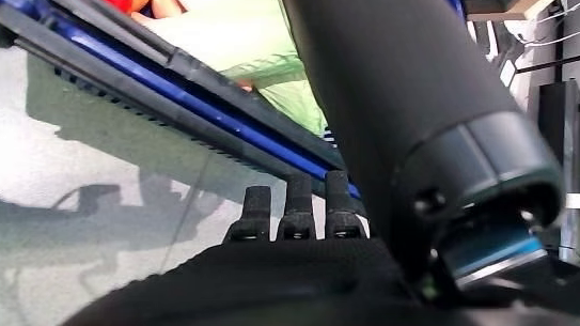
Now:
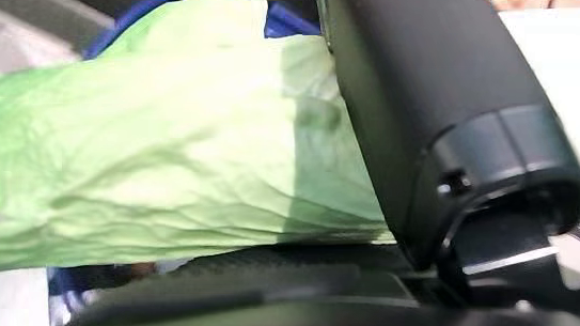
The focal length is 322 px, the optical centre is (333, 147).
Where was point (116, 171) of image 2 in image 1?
out of view
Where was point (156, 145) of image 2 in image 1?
out of view
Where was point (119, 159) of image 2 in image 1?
out of view
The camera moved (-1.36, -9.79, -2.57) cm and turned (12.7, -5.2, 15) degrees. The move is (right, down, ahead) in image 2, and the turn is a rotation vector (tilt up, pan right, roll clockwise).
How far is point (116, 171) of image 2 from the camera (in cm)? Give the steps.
Match in image 1: out of view, so can't triangulate
Estimated depth ~ 9.3 cm
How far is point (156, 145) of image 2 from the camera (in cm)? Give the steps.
Match in image 1: out of view, so can't triangulate
Estimated depth ~ 9.5 cm
